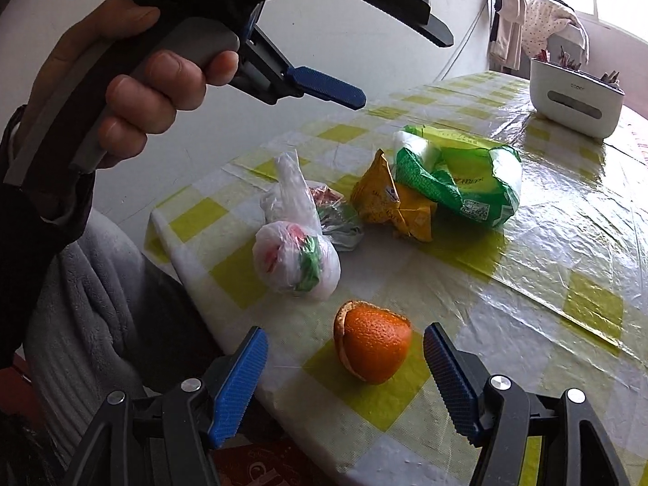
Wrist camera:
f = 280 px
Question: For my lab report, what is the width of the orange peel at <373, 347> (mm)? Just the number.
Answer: 35

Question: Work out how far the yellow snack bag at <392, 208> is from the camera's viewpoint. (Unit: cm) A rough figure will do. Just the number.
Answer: 18

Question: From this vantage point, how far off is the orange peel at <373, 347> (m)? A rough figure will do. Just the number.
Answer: 0.11

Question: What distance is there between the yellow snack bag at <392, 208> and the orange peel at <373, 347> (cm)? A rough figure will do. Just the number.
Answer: 10

